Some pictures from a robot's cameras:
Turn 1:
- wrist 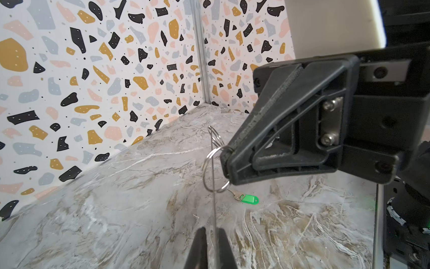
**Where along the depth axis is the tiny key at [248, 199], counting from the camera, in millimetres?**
The tiny key at [248, 199] sits about 402 mm away.

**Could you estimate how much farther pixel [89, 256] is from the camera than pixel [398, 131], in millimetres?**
237 mm farther.

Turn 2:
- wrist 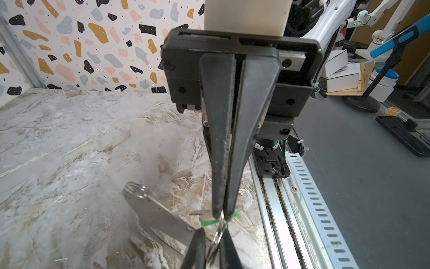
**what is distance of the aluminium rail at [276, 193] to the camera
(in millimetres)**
Close to 338 mm.

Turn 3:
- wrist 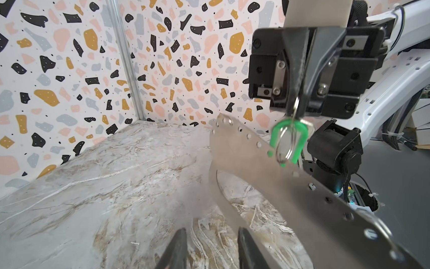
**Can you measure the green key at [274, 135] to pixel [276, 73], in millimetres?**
About 74 mm.

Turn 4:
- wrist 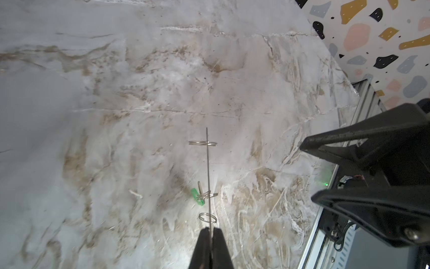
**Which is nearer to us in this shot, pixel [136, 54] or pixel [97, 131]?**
Pixel [97, 131], it seems.

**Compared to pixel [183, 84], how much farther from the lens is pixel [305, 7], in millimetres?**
It's 199 mm deeper.

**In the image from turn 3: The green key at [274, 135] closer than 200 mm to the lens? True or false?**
true

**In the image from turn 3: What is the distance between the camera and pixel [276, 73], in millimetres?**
Pixel [276, 73] sits about 157 mm away.

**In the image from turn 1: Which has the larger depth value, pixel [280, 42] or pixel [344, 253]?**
Pixel [280, 42].

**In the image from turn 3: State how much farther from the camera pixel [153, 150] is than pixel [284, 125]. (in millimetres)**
Around 485 mm, I think.

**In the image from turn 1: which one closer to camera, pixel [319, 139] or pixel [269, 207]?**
Should be pixel [319, 139].

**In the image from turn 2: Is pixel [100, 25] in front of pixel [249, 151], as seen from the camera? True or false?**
false

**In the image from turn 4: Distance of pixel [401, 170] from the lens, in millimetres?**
Estimated at 138 mm.

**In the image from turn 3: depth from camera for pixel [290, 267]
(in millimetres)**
Close to 267 mm.

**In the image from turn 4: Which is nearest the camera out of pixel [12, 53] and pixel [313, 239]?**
Pixel [12, 53].

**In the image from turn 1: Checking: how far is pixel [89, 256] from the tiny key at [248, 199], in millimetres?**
~352 mm

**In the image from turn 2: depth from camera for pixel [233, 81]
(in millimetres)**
99 mm from the camera.

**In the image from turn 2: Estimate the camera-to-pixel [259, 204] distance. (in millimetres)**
Somewhere near 321 mm.

